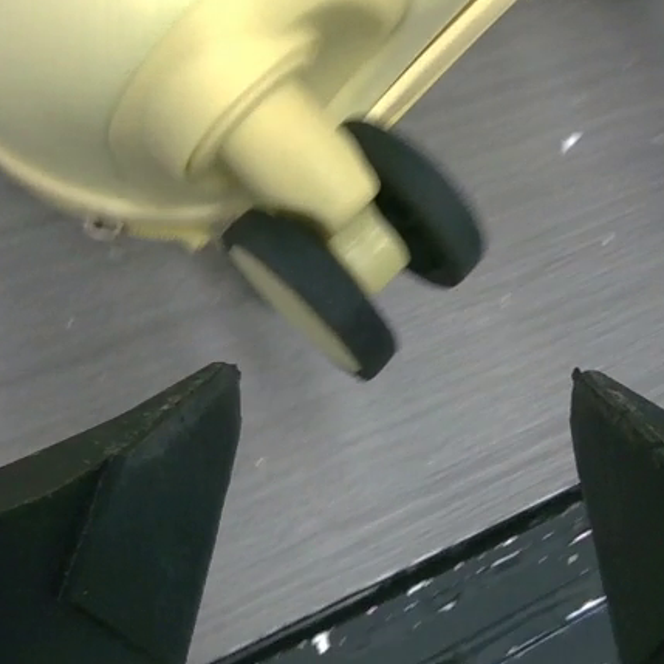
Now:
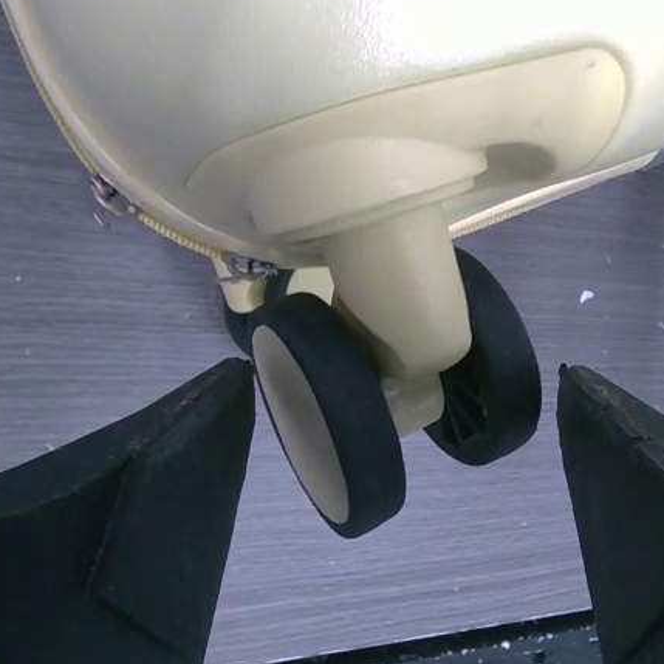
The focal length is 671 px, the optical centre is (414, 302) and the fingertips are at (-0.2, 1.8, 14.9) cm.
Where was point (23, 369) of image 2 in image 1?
[106, 392]
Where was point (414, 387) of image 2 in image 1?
[351, 235]
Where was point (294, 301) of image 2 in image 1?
[242, 220]
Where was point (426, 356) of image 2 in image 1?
[338, 204]
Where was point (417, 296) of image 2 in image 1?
[301, 162]
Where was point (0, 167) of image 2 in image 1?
[18, 238]
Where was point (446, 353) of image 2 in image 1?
[353, 197]
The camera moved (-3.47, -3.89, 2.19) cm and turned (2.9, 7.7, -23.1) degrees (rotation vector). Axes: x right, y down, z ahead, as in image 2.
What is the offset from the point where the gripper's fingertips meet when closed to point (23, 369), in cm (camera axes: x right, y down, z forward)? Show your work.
Same point in image 1: (106, 392)
Lens distortion: small
Without the rotation = (106, 392) rotated by (-2.9, -7.7, 23.1) degrees = (-29, 276)
Disparity in y = 276 - 369 = -93 px
Pixels from centre = 276 - 302 = -26 px
Depth = (focal length * move down - pixels from centre * move ahead) / disparity = (671 * (-3.89) - (-26) * 2.19) / (-93) = (-2610.19 - (-56.94)) / (-93) = -2553.25 / (-93) = 27.5 cm
Right of the camera = (x - centre x) * depth / focal length = (23 - 414) * 27.5 / 671 = -16.0 cm
Down from the camera = (y - centre y) * depth / focal length = (369 - 302) * 27.5 / 671 = 2.7 cm
Offset = (right, down, depth) - fingertips = (-16.0, 2.7, 27.5) - (-0.2, 1.8, 14.9) = (-15.8, 0.9, 12.6) cm
Is that point where the fingertips would close? no
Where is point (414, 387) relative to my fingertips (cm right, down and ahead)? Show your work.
Same point in image 1: (351, 235)
Lens distortion: small
Without the rotation = (351, 235) rotated by (-2.9, -7.7, 23.1) degrees = (287, 230)
Disparity in y = 230 - 387 = -157 px
Pixels from centre = 230 - 302 = -72 px
Depth = (focal length * move down - pixels from centre * move ahead) / disparity = (671 * (-3.89) - (-72) * 2.19) / (-157) = (-2610.19 - (-157.68)) / (-157) = -2452.51 / (-157) = 15.6 cm
Right of the camera = (x - centre x) * depth / focal length = (414 - 414) * 15.6 / 671 = 0.0 cm
Down from the camera = (y - centre y) * depth / focal length = (387 - 302) * 15.6 / 671 = 2.0 cm
Offset = (right, down, depth) - fingertips = (0.0, 2.0, 15.6) - (-0.2, 1.8, 14.9) = (0.2, 0.2, 0.7) cm
Is that point where the fingertips would close? yes
